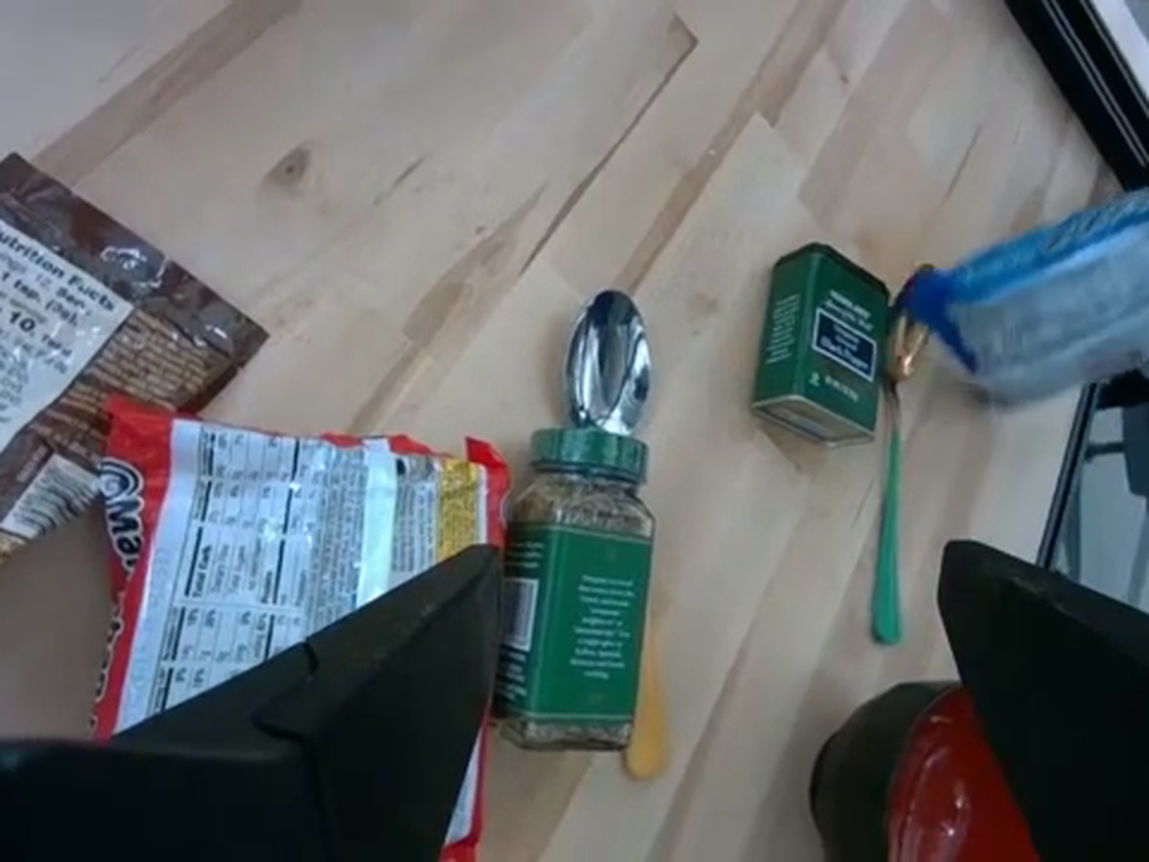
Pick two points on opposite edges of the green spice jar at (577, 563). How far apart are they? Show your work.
Real size ≈ 10.5 cm
Endpoints: (565, 748), (586, 430)
Apparent size = sqrt((586 - 565)^2 + (748 - 430)^2) = 319 px
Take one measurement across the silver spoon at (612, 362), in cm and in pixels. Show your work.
Real size ≈ 3.4 cm
Endpoints: (566, 362), (649, 362)
Apparent size = 649 - 566 = 83 px
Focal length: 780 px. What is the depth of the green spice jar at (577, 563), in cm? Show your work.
Depth = focal length * real size / apparent size = 780 * 10.5 / 319 = 25.7 cm
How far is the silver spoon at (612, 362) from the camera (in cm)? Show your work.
Depth = focal length * real size / apparent size = 780 * 3.4 / 83 = 32.0 cm
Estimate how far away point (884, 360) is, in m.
0.418
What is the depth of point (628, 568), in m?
0.268
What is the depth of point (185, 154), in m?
0.245
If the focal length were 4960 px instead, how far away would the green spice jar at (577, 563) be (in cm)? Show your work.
Depth = focal length * real size / apparent size = 4960 * 10.5 / 319 = 163.3 cm
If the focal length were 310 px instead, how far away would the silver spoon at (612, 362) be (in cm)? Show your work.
Depth = focal length * real size / apparent size = 310 * 3.4 / 83 = 12.7 cm
